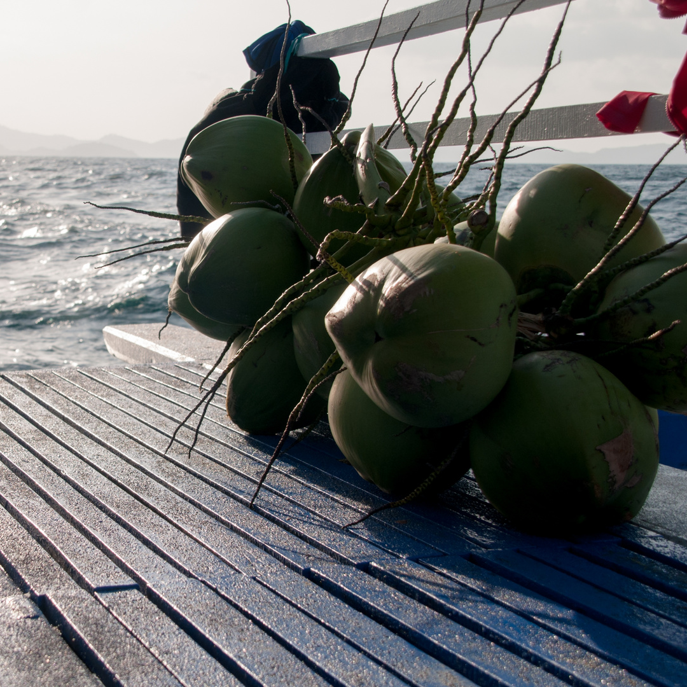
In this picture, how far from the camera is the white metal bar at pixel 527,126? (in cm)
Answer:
200
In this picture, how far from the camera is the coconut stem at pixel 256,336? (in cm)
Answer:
134
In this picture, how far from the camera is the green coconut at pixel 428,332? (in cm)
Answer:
117
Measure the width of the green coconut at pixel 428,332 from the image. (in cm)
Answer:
17
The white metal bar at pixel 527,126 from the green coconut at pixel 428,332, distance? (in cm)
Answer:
96
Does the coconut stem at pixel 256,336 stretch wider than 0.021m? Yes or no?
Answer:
No
